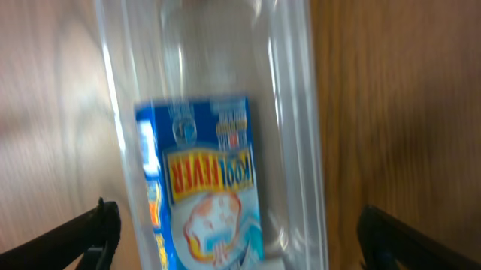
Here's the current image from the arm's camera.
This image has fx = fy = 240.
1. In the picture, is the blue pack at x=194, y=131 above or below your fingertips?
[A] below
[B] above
[B] above
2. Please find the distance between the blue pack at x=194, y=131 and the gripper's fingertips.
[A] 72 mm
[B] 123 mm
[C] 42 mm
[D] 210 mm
[B] 123 mm
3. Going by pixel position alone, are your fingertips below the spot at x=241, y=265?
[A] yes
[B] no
[B] no
